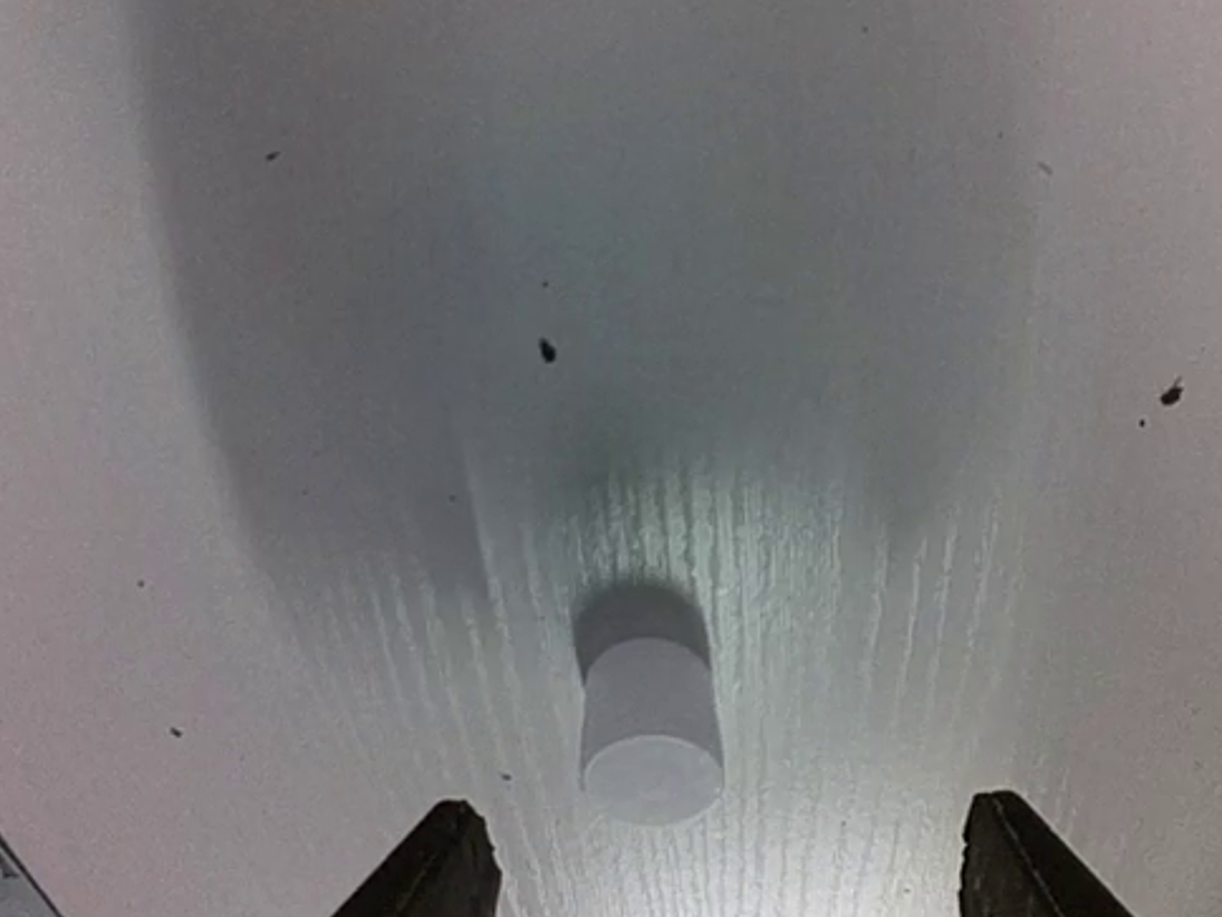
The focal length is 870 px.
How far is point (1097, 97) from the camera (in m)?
0.101
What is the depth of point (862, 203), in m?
0.103
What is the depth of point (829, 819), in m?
0.145
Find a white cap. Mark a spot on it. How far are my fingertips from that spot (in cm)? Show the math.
Where the fingertips would meet: at (726, 848), depth ≈ 9.3 cm
White cap: at (652, 738), depth ≈ 10.7 cm
Ahead = object depth − fingertip depth = 10.7 − 9.3 = 1.4 cm
Right of the fingertips ≈ -1.0 cm
Down from the fingertips ≈ -0.9 cm
Straight-line distance = √(ahead² + right² + down²) = √(1.4² + (-1.0)² + (-0.9)²) = 1.9 cm
